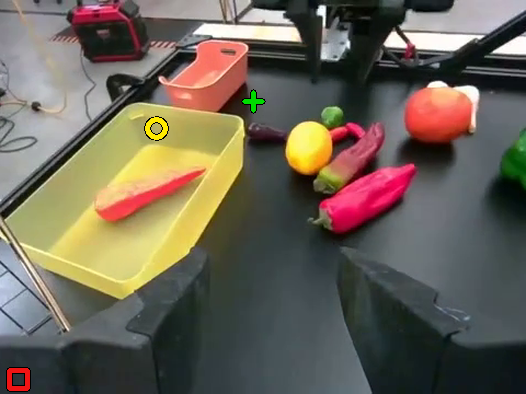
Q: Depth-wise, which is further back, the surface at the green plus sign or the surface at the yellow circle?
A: surface at the green plus sign
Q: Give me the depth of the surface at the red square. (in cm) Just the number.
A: 3.4
